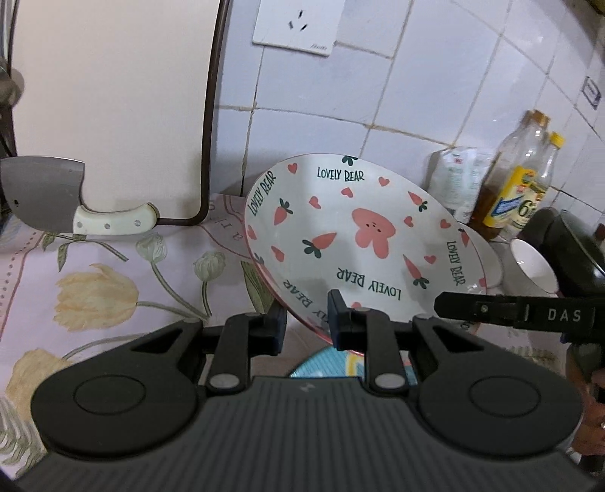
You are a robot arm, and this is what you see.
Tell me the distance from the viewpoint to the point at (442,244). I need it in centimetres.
22.8 cm
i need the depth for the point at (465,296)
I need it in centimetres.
16.5 cm
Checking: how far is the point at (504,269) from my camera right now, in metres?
0.346 m
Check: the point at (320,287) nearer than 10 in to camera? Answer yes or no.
yes
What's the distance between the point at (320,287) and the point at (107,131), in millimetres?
261 mm
